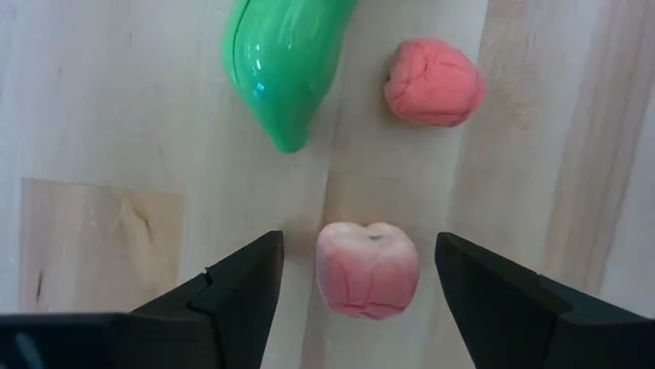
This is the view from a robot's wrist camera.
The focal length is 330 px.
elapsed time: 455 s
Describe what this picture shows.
Two black gripper fingers are on either side of a small pink and whitish object on a wooden surface, with another pink lump and a shiny green pod-shaped object nearby.

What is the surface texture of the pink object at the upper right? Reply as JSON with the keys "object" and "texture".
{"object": "pink object at the upper right", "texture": "creased and wrinkled"}

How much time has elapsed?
455 s

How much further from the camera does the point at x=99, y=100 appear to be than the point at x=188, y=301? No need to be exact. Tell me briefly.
30 mm farther.

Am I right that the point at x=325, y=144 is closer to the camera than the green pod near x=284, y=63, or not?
no

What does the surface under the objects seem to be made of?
Wood

